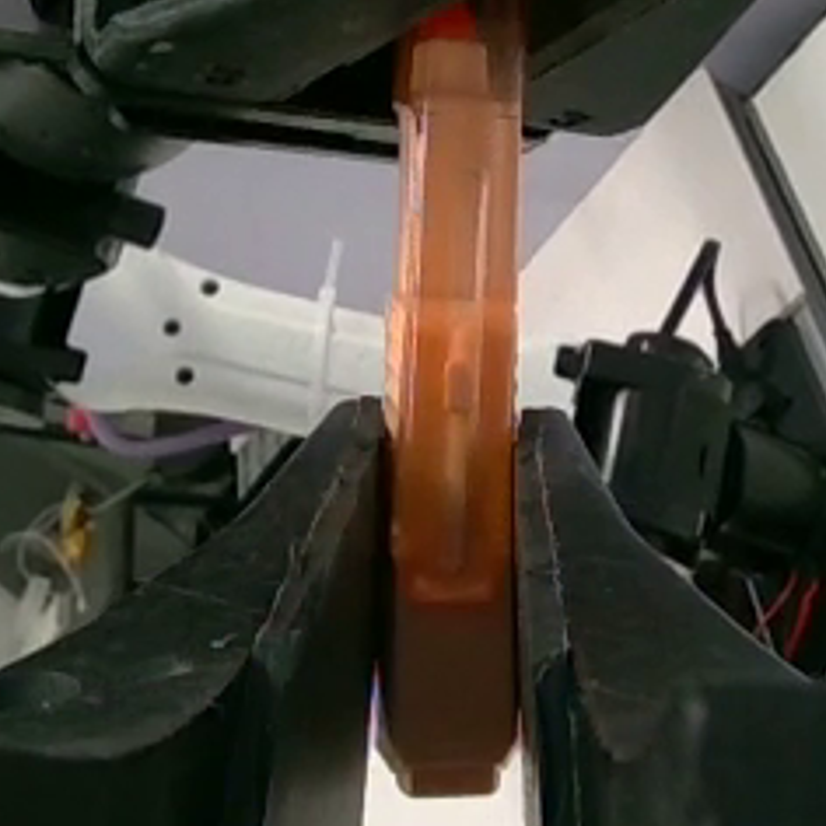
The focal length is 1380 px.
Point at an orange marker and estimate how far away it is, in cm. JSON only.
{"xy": [449, 390], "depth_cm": 12.7}
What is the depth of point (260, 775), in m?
0.07
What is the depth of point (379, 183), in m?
0.84
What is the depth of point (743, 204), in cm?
74.0
